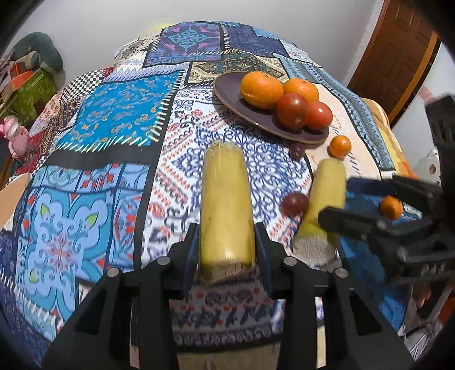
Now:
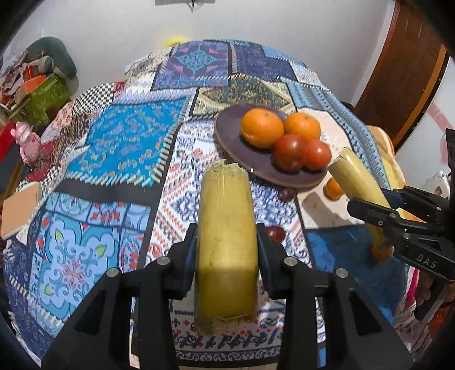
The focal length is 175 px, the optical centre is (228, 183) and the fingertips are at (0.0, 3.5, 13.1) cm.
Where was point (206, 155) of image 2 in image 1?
[205, 116]
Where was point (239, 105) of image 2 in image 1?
[235, 72]
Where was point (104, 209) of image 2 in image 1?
[96, 175]
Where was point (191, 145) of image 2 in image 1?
[189, 107]
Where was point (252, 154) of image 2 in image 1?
[254, 113]
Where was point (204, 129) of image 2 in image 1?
[201, 93]
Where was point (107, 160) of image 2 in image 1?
[99, 128]
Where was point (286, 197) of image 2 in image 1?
[294, 151]
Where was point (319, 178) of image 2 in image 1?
[322, 137]
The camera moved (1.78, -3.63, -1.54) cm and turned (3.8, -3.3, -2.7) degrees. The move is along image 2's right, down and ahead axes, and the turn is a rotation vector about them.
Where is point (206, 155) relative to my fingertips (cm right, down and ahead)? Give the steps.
Match in image 1: (205, 116)
Lens distortion: too large to triangulate
Estimated depth: about 23.6 cm
Right of the camera = (x - centre x) * depth / focal length = (206 - 228) * 23.6 / 175 = -3.0 cm
Down from the camera = (y - centre y) * depth / focal length = (155 - 183) * 23.6 / 175 = -3.8 cm
Offset = (right, down, depth) - fingertips = (-3.0, -3.8, 23.6) - (0.0, 3.5, 13.1) = (-3.0, -7.3, 10.5) cm
Would closing now pinch that exact spot? no
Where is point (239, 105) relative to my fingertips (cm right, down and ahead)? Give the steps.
Match in image 1: (235, 72)
Lens distortion: too large to triangulate
Estimated depth: about 29.0 cm
Right of the camera: about 1.9 cm
Down from the camera: about -14.0 cm
Offset = (right, down, depth) - fingertips = (1.9, -14.0, 29.0) - (0.0, 3.5, 13.1) = (1.9, -17.5, 15.9) cm
Would closing now pinch that exact spot? no
